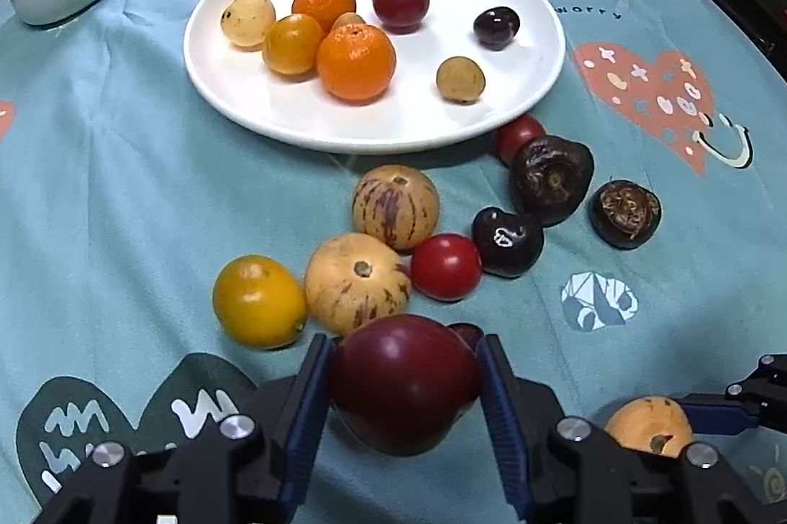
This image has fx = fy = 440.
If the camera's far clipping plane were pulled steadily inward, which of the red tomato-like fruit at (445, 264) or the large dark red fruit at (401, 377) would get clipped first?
the red tomato-like fruit
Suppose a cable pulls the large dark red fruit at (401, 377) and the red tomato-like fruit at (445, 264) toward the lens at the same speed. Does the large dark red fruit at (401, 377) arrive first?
yes
